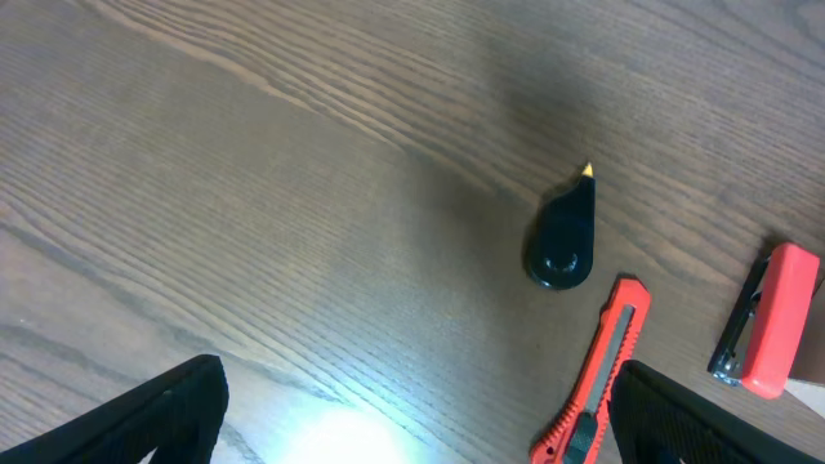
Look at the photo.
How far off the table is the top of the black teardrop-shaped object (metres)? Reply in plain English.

Its top is 0.019 metres up.

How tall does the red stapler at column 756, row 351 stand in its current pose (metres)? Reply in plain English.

Its top is 0.041 metres up.

